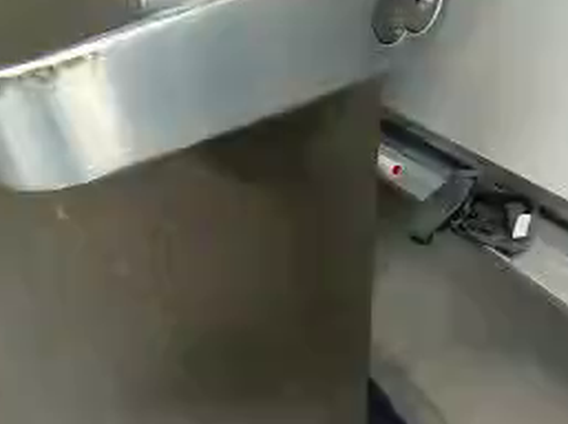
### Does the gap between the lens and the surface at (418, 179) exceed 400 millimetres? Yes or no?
yes

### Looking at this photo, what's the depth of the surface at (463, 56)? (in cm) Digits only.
81

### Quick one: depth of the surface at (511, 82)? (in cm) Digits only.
74

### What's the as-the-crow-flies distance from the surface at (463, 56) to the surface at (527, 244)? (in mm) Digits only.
281

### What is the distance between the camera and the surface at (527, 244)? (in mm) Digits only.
681

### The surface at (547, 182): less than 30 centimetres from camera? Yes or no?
no

